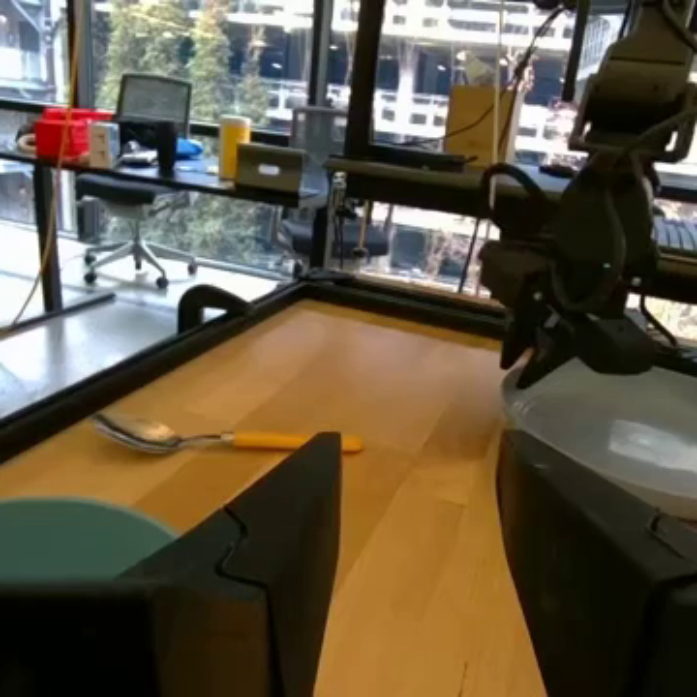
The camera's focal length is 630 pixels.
Is the orange-handled metal spoon at pixel [148, 436] left or right of the gripper, and by how much?

left by 16.5 centimeters

Tell me the along-axis distance from the gripper's tips to the orange-handled metal spoon at pixel [148, 436].

about 29.9 centimeters

